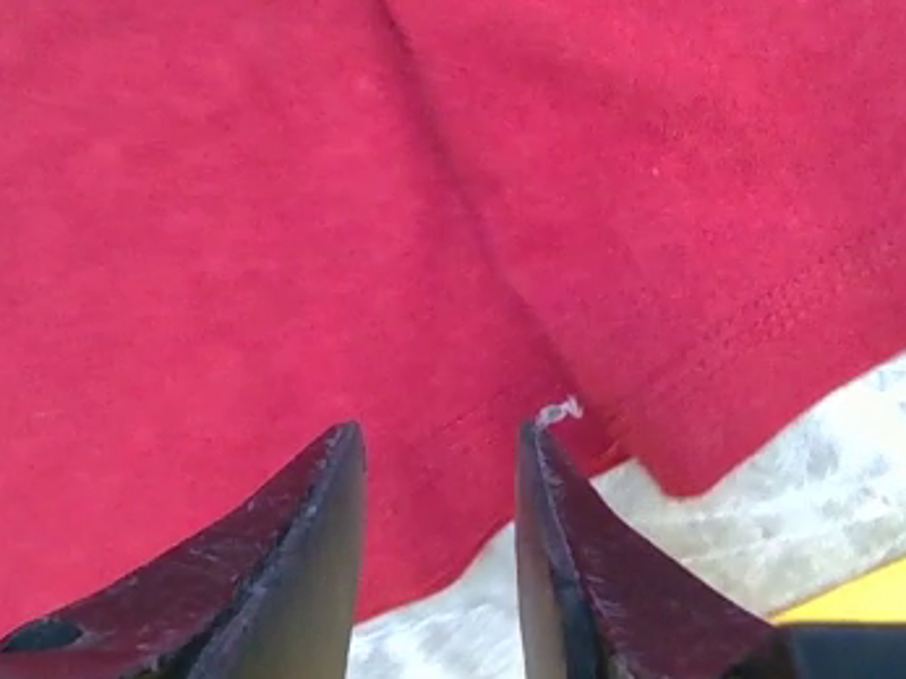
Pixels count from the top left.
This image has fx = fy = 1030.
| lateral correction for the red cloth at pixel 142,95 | left |
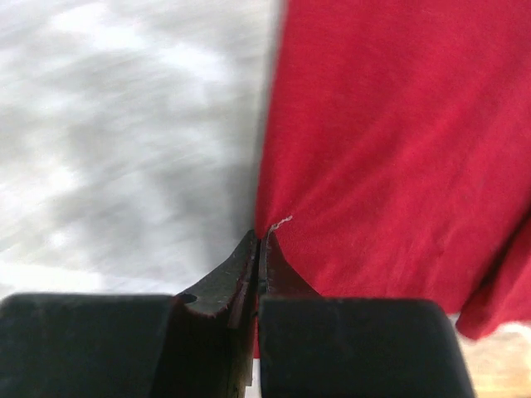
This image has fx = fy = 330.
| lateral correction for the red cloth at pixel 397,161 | right |
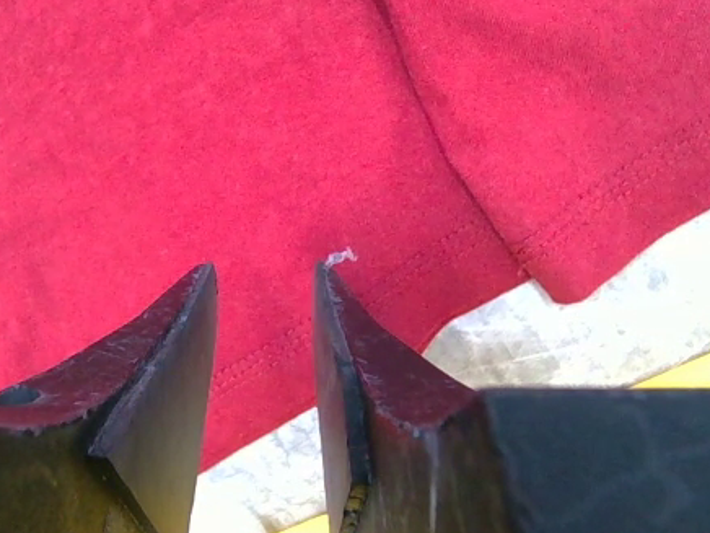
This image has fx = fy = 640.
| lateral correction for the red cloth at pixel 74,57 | left |
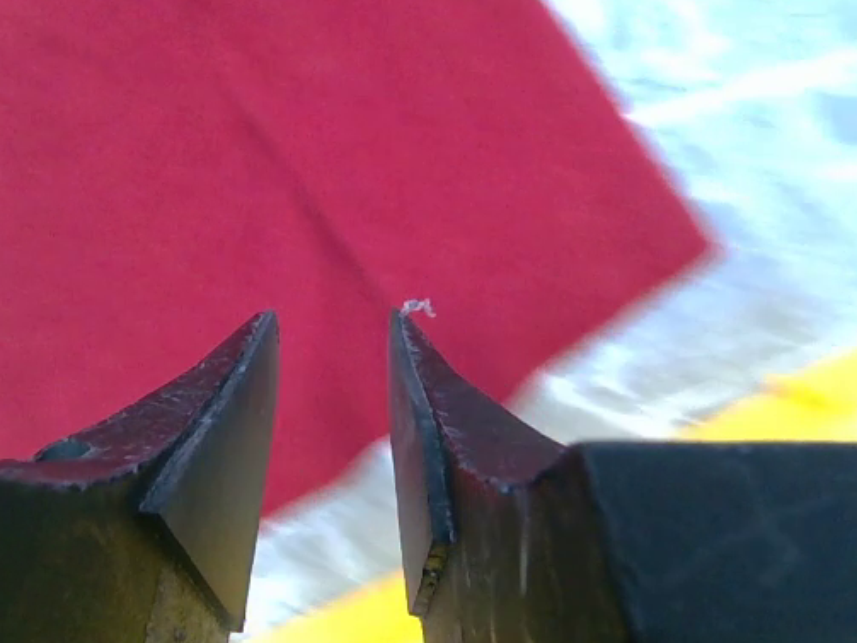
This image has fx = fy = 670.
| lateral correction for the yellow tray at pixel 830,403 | right |
